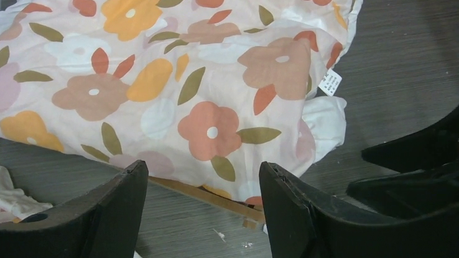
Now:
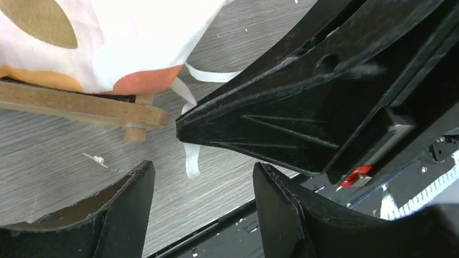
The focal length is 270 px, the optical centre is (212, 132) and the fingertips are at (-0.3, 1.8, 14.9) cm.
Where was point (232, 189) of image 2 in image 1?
out of view
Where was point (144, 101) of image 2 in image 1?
[258, 208]
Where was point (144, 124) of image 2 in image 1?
[256, 220]
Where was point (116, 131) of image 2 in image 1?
[235, 219]
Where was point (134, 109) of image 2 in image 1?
[252, 212]
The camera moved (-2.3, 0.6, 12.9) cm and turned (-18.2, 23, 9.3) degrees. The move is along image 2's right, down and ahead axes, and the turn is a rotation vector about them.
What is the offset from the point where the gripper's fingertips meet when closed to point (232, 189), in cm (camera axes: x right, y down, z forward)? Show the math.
Match in image 1: out of view, so can't triangulate
Depth by eye ≈ 28.1 cm
Right of the camera = (x - centre x) * depth / focal length = (232 - 212) * 28.1 / 270 = 2.1 cm
Down from the camera = (y - centre y) * depth / focal length = (189 - 132) * 28.1 / 270 = 5.9 cm
From the fingertips = (right, down, depth) - fingertips = (2.1, 5.9, 28.1) - (-0.3, 1.8, 14.9) = (2.4, 4.1, 13.2) cm
Would closing now pinch that exact spot? no
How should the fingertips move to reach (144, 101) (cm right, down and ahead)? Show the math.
Match in image 1: (258, 208)
Lens distortion: small
Corrected for the turn = (258, 208) rotated by (18.2, -23, -9.3) degrees = (152, 121)
Disparity in y = 121 - 101 = 20 px
Pixels from centre = 121 - 132 = -11 px
Depth = (focal length * move down - pixels from centre * move ahead) / disparity = (270 * 0.6 - (-11) * 12.9) / 20 = (162 - (-141.9)) / 20 = 303.9 / 20 = 15.2 cm
Right of the camera = (x - centre x) * depth / focal length = (144 - 212) * 15.2 / 270 = -3.8 cm
Down from the camera = (y - centre y) * depth / focal length = (101 - 132) * 15.2 / 270 = -1.7 cm
From the fingertips = (right, down, depth) - fingertips = (-3.8, -1.7, 15.2) - (-0.3, 1.8, 14.9) = (-3.5, -3.5, 0.3) cm
Would closing now pinch that exact spot? no
